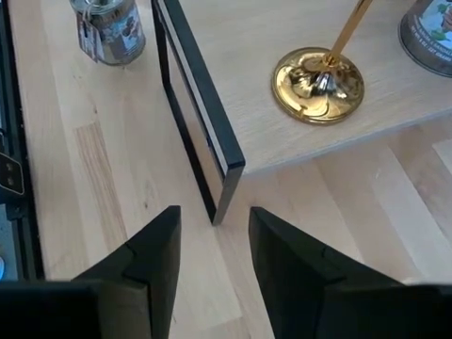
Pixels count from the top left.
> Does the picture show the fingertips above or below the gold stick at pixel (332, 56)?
The fingertips appear below the gold stick at pixel (332, 56) in the picture.
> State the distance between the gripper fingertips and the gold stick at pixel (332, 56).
It measures 16.6 centimeters.
